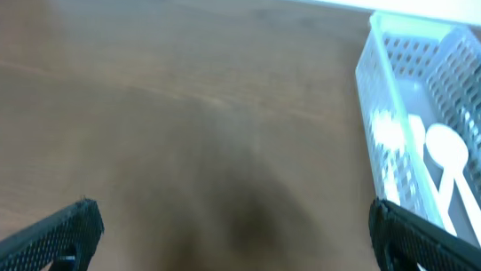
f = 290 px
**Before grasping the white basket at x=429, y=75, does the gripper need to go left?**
No

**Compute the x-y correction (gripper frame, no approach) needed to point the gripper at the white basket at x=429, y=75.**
Right: 0.288 m, down: 0.062 m

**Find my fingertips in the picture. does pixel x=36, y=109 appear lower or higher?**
Higher

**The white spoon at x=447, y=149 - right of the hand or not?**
Yes

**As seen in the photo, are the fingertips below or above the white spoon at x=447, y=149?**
Below

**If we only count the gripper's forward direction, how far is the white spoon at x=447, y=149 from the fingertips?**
0.205 m

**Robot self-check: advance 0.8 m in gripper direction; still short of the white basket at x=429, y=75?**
No

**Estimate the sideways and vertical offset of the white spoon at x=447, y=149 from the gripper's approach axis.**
Right: 0.247 m, down: 0.109 m

